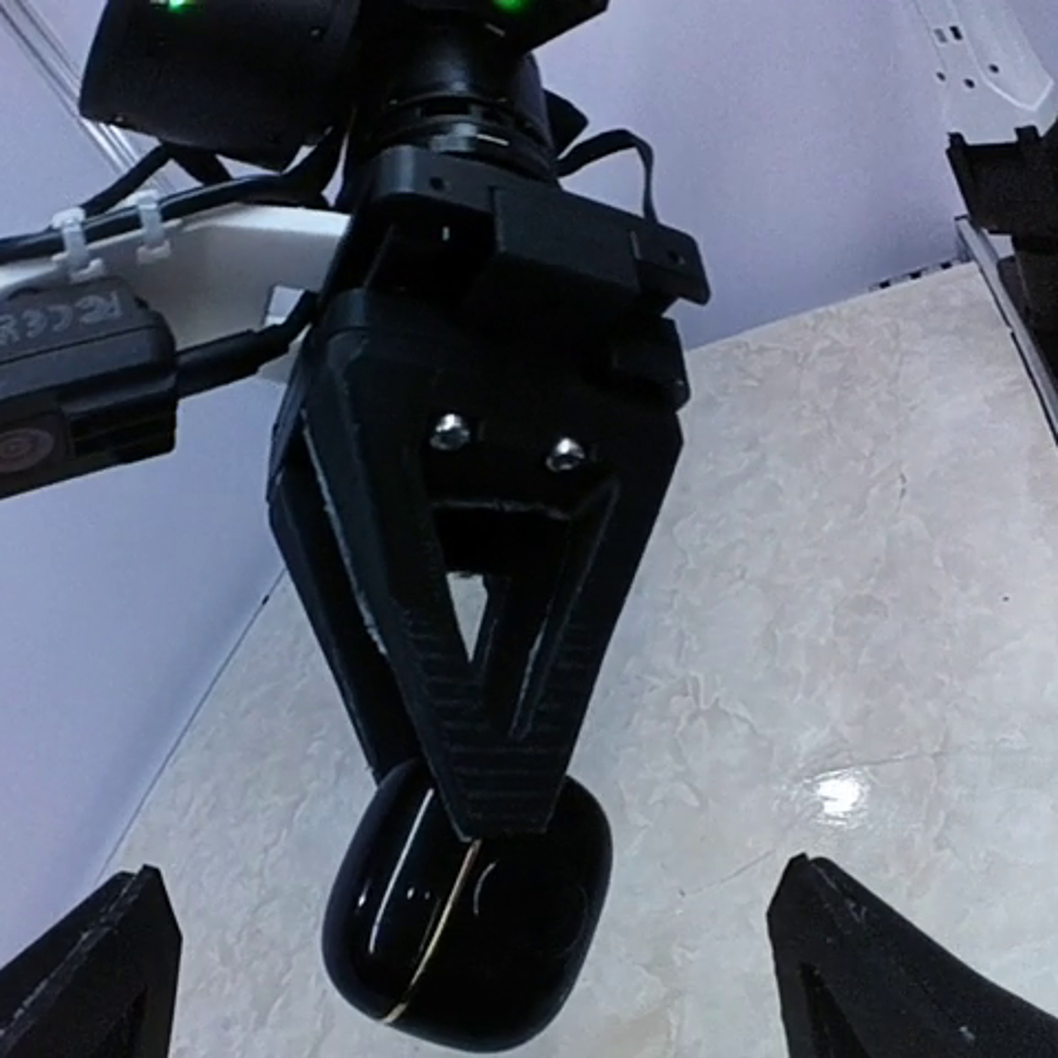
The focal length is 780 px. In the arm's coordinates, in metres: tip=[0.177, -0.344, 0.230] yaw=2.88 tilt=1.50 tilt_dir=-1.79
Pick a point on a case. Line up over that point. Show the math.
Case: pixel (463, 922)
Spot straight below the gripper: (579, 993)
Error right in the image ≈ -0.009 m
Error up in the image ≈ 0.008 m
Image right, in the arm's axes = (cos(yaw), sin(yaw)) = (cos(2.88), sin(2.88)) = (-0.966, 0.259)
Image up, in the arm's axes = (-sin(yaw), cos(yaw)) = (-0.259, -0.966)
Move = error right × image right + error up × image up = -0.009 × (-0.966, 0.259) + 0.008 × (-0.259, -0.966) = (0.007, -0.010) m
New position = tip + move = (0.177, -0.344) + (0.007, -0.010) = (0.184, -0.354) m
Length of the move = √(0.007² + (-0.010)²) = 0.012 m
Already lined up (within 0.02 m)? 0.012 < 0.02, so yes
